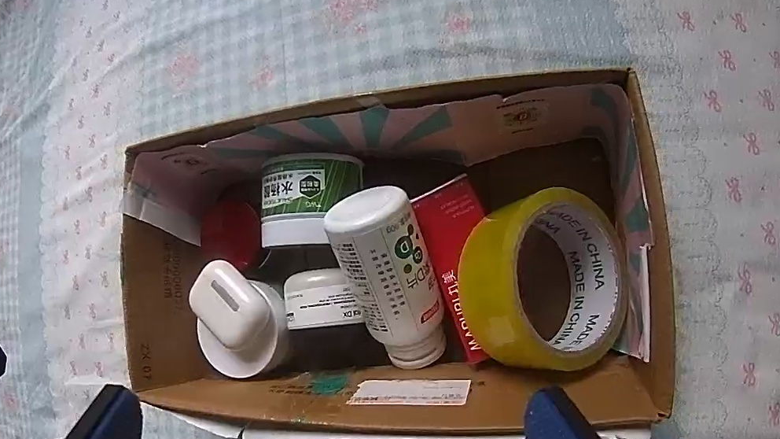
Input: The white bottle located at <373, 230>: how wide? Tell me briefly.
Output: I'd say 4.4 cm.
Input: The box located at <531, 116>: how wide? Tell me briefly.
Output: I'd say 17.1 cm.
